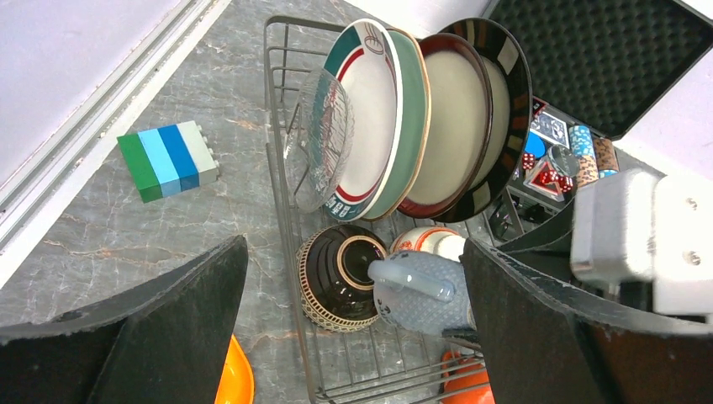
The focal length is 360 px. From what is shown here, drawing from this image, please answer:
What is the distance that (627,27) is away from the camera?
21.18 inches

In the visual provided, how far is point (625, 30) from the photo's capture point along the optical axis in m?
0.54

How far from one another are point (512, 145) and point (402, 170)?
0.11 meters

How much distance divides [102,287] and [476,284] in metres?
0.34

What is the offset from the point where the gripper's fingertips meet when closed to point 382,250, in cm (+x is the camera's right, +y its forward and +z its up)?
(2.1, 20.2, -2.7)

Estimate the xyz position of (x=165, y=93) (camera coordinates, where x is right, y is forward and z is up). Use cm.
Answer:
(-23.8, 43.5, 13.2)

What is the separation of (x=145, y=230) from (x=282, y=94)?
24.1 cm

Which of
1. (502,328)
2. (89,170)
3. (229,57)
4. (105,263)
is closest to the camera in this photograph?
(502,328)

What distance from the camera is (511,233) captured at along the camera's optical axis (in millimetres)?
509

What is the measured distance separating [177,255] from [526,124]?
1.171 feet

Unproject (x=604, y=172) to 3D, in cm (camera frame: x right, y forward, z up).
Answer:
(39.3, 58.3, 4.9)

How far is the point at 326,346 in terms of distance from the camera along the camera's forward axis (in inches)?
14.84

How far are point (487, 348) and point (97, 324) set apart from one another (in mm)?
110

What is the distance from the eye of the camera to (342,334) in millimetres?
389

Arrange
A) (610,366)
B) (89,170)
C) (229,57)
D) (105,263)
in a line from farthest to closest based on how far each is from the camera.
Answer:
(229,57) → (89,170) → (105,263) → (610,366)

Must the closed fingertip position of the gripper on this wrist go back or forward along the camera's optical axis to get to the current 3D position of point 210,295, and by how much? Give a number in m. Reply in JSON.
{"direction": "back", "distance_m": 0.039}

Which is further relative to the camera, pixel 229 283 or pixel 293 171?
pixel 293 171

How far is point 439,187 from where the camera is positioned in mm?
390

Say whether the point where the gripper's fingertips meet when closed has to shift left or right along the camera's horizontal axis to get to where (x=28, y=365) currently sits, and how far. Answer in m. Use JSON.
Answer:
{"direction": "left", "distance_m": 0.045}

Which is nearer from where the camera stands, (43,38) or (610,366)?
(610,366)

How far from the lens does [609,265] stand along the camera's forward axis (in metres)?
0.12

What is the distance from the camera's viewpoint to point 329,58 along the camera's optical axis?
0.41 m

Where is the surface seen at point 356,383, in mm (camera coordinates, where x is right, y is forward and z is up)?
(-6, 361, -180)

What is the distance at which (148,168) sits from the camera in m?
0.36

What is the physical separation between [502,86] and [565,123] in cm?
33.9

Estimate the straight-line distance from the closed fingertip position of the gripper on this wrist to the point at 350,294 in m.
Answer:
0.19

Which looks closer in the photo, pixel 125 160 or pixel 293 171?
pixel 125 160
